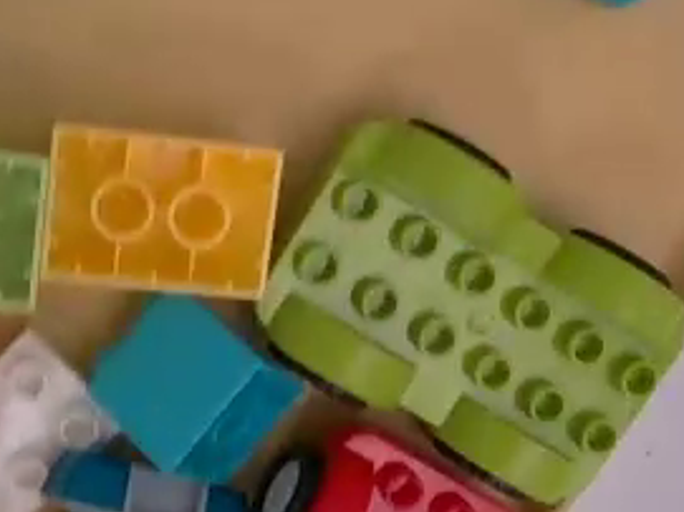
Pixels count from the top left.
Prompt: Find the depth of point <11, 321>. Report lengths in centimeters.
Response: I'd estimate 22.0 cm.

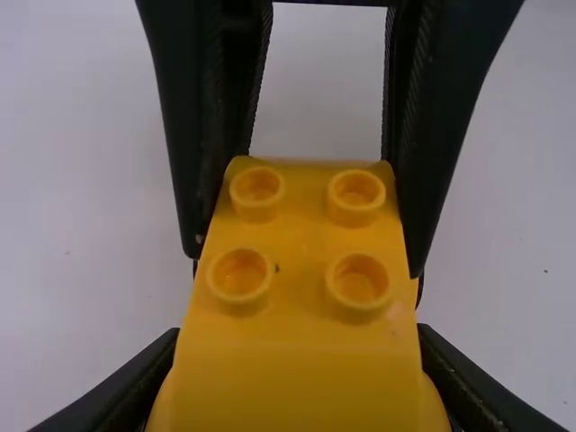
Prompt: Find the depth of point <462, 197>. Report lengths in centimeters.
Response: I'd estimate 14.2 cm.

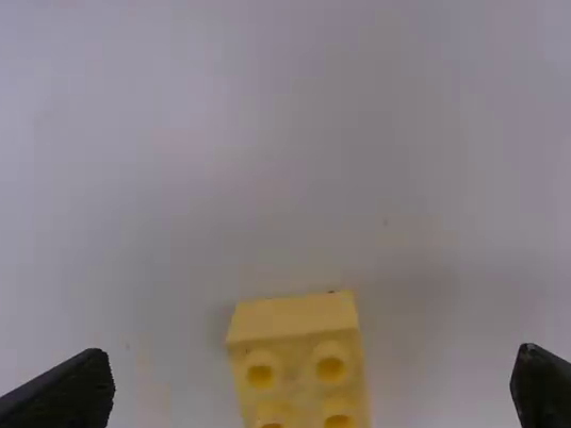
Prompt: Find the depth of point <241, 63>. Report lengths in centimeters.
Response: I'd estimate 9.7 cm.

